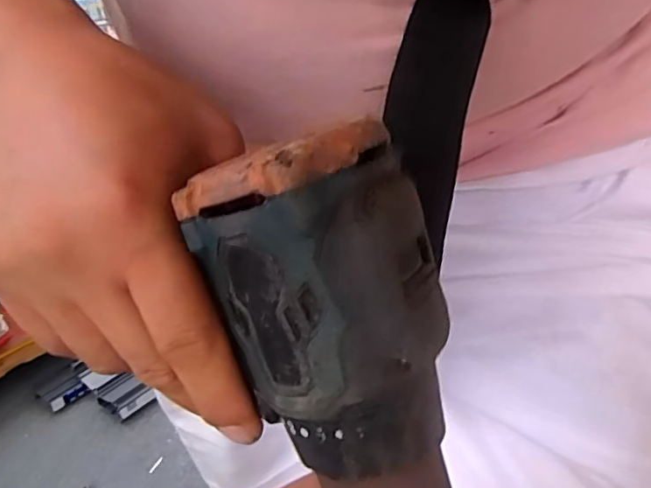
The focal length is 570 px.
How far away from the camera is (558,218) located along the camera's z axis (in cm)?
30.3

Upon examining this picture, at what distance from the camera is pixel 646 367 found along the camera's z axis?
299 mm

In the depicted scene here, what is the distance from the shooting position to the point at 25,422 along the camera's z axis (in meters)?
1.262

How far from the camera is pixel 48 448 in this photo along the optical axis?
118.5 cm

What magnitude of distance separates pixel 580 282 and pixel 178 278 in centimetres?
21.0

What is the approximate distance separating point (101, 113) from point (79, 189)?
0.083ft

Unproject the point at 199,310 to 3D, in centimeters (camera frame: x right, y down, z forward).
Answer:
(-3.7, 1.9, 16.0)

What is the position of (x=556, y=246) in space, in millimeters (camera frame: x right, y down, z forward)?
(106, 2, 300)

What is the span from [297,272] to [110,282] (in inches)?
2.30

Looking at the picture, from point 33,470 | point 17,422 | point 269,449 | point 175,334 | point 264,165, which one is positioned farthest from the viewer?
point 17,422

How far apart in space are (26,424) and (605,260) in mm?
1361

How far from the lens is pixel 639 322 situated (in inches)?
11.60

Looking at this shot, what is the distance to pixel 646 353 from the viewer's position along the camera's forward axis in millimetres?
297

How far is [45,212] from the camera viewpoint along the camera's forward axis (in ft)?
0.504

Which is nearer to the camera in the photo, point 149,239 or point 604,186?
point 149,239

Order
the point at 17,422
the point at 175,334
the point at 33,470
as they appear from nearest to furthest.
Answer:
the point at 175,334
the point at 33,470
the point at 17,422

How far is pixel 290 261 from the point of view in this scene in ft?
0.460

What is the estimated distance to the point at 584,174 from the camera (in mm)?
304

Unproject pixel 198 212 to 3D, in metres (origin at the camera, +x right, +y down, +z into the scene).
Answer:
(-0.035, -0.008, 0.150)

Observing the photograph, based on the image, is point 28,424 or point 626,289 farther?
point 28,424

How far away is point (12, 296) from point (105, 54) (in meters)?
0.086

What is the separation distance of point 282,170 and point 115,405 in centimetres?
129.6

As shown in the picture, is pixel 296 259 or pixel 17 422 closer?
pixel 296 259
